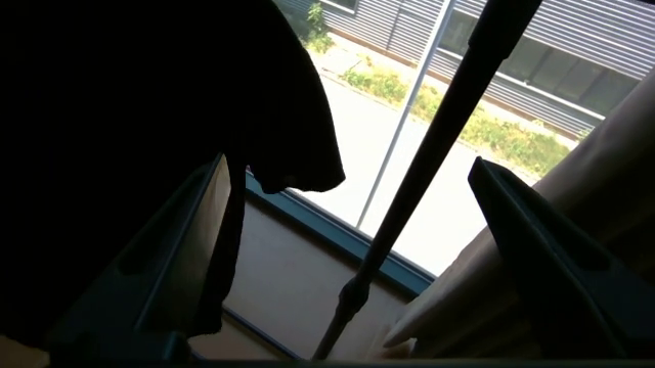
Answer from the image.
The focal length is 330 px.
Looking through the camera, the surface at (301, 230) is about 132.4cm away.
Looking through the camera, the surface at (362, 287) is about 38.4cm away.
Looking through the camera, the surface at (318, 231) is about 131.9cm away.
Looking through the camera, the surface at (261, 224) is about 131.5cm away.
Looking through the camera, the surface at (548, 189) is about 52.0cm away.
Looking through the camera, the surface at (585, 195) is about 47.9cm away.
